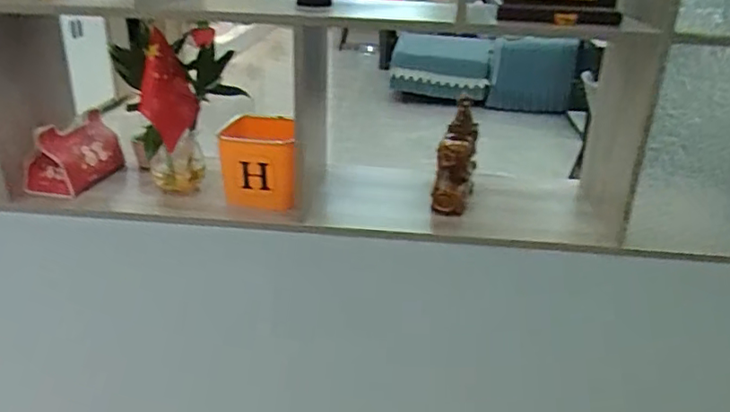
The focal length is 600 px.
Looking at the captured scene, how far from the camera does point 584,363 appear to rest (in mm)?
1271

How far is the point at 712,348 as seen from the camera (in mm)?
1180

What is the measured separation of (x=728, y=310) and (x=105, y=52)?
4.201 feet

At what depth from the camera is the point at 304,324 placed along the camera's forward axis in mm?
1583

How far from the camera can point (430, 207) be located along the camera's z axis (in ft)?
3.829

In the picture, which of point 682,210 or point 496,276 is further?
point 496,276

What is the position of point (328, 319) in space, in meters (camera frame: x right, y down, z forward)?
(-0.092, 0.290, 1.519)

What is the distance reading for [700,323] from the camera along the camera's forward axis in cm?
116.1

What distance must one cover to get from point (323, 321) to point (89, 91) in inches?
30.18

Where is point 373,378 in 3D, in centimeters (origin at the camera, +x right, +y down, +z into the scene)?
(2.1, 43.4, 150.3)

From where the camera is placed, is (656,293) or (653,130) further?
(656,293)

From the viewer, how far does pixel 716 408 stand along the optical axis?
4.023 ft

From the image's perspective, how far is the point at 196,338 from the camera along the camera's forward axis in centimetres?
165.6

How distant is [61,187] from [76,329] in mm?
864

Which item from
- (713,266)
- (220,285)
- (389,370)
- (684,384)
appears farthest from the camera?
(220,285)

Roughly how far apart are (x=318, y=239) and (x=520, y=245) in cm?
50.3

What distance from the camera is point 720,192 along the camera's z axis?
3.295 ft

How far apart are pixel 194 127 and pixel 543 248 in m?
0.700

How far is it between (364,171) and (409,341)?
0.439 meters

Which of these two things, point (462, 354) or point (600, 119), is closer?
point (600, 119)

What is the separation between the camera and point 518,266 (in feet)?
3.750

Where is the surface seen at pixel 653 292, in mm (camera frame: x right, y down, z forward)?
(551, 164, 1139)

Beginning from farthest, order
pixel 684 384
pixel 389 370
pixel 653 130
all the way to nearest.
1. pixel 389 370
2. pixel 684 384
3. pixel 653 130
